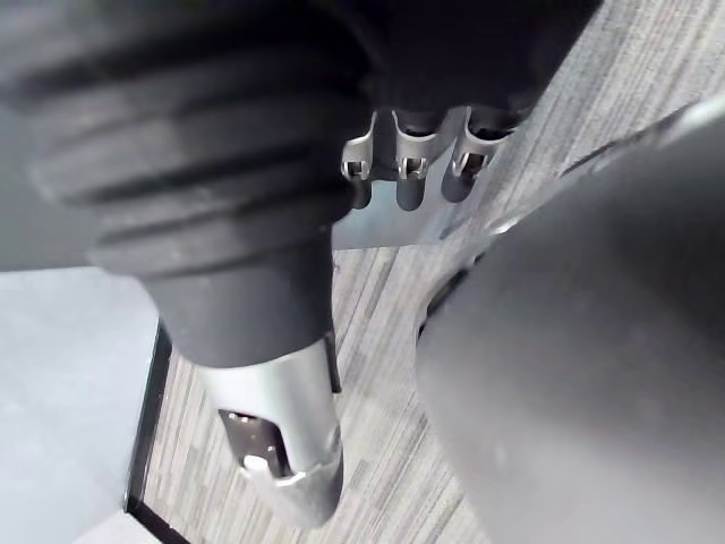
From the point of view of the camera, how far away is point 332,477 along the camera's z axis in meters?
0.08

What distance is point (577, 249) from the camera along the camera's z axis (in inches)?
4.57

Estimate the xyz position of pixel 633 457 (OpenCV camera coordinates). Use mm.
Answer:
(70, 43, 85)

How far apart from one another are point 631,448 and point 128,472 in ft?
3.86

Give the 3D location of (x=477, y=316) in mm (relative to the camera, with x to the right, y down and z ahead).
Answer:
(56, 14, 156)

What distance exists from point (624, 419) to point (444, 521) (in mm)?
686

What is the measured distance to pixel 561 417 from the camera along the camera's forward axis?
105mm

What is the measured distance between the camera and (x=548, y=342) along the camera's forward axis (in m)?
0.11

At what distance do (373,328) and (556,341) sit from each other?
53.0cm

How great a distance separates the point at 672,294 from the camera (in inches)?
3.44

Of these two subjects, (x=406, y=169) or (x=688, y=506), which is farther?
(x=406, y=169)

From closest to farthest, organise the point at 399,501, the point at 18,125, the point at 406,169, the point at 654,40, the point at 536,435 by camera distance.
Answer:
1. the point at 18,125
2. the point at 536,435
3. the point at 406,169
4. the point at 654,40
5. the point at 399,501

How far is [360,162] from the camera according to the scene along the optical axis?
0.16 meters

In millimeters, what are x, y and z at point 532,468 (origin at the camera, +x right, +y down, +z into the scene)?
(60, 61, 114)

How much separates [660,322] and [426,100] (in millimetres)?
82

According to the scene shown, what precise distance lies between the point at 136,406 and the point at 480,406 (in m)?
0.96

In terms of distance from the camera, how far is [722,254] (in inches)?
3.21

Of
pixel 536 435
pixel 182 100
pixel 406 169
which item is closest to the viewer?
pixel 182 100

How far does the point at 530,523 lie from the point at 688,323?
0.08m

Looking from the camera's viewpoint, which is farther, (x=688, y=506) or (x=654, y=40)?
(x=654, y=40)

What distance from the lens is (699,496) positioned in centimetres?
7.2

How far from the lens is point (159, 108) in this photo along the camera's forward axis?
0.04 meters

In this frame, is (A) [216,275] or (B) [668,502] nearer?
(A) [216,275]
